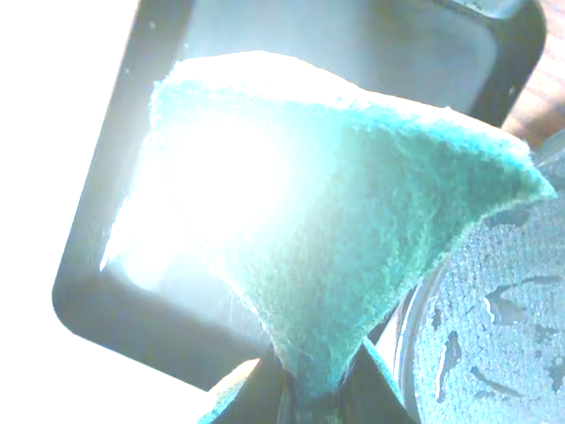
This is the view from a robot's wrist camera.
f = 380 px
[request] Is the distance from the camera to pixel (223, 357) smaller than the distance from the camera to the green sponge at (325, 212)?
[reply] No.
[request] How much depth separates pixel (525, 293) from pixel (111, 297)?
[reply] 36 millimeters.
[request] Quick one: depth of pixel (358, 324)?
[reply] 71 millimeters.
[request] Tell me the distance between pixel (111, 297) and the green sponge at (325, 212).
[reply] 247 millimeters.
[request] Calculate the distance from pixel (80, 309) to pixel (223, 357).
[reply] 96 millimeters.
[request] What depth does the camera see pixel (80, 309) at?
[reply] 250 millimeters.
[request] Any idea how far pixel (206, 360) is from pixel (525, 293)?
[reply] 217 millimeters.
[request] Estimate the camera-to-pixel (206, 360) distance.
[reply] 264 millimeters.
